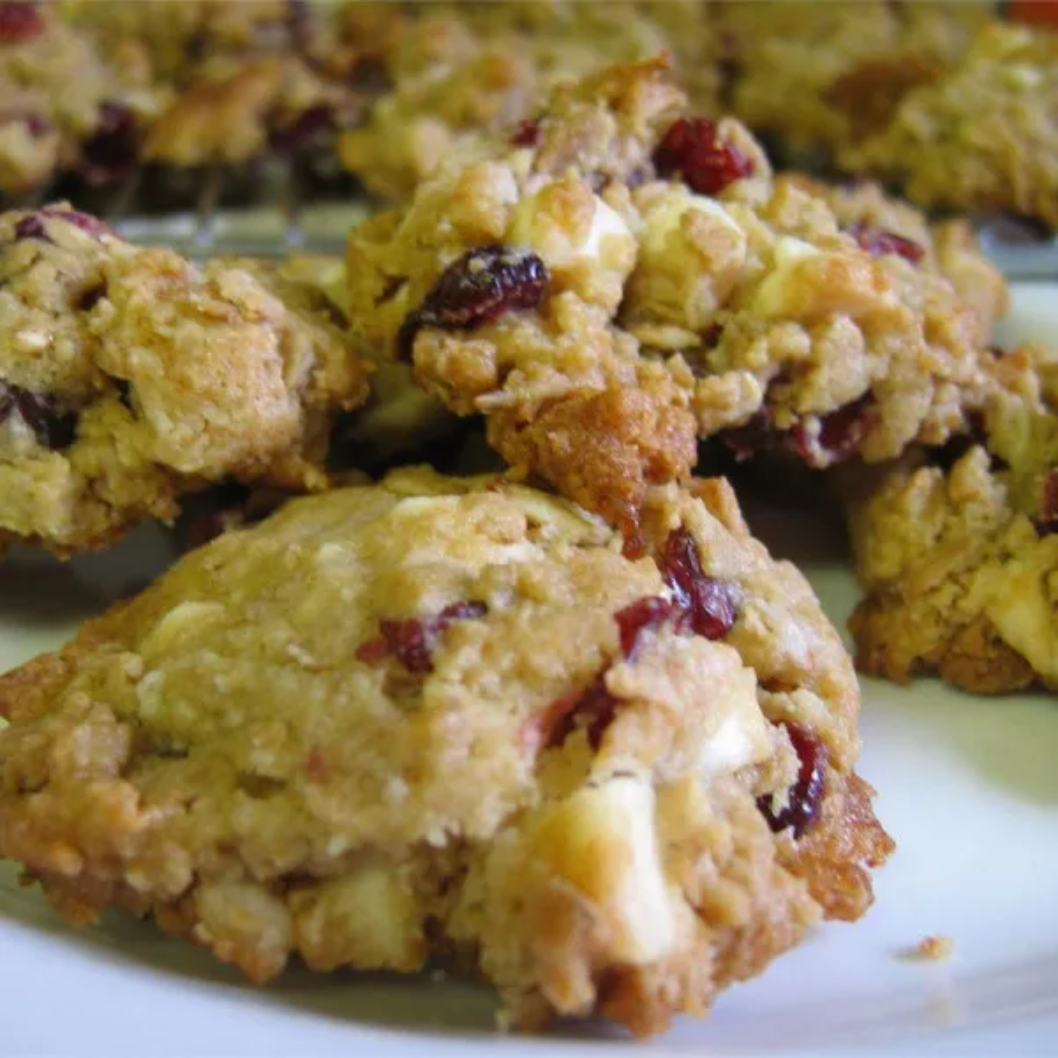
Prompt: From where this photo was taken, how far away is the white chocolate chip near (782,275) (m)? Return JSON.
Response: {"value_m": 0.178}

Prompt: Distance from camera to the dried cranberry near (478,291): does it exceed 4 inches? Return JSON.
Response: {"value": true}

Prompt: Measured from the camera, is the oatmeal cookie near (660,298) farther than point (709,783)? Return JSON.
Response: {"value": true}

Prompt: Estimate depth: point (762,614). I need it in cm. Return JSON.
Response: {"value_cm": 16.6}

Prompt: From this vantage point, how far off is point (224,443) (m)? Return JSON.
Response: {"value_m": 0.170}

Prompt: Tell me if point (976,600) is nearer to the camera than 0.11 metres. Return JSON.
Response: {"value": false}

